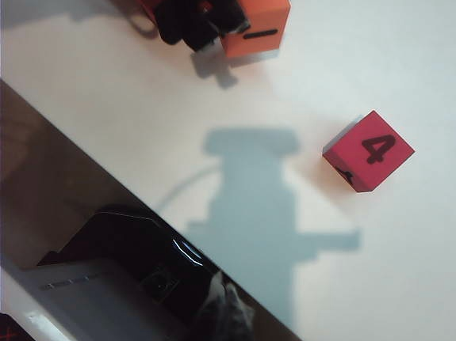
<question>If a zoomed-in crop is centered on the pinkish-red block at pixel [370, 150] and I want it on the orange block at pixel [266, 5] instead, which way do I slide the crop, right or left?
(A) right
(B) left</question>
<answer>(B)</answer>
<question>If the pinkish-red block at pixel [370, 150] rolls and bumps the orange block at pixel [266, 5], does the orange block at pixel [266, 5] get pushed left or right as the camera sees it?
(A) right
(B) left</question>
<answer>(B)</answer>
